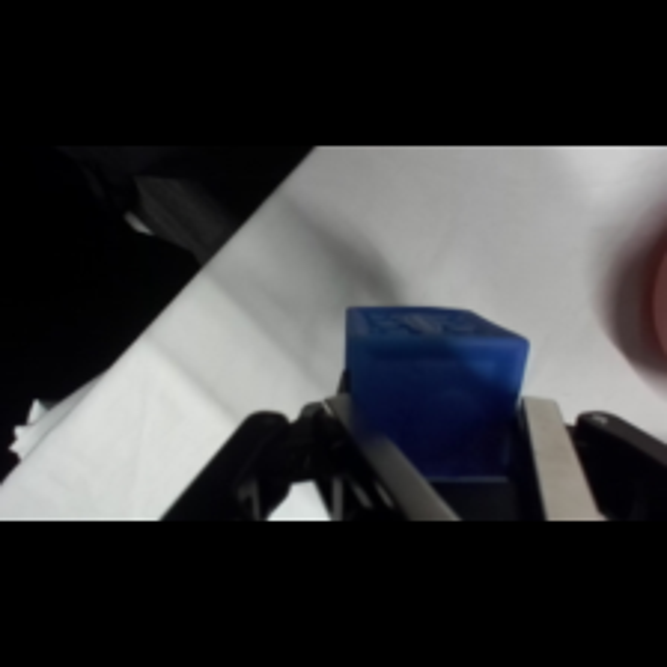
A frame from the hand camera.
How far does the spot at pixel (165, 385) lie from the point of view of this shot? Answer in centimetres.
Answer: 28.6 centimetres
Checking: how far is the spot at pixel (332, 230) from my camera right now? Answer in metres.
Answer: 0.251 metres
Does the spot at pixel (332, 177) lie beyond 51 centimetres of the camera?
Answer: nope
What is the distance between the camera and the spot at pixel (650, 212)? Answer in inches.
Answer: 9.3 inches
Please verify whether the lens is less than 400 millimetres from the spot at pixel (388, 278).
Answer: yep
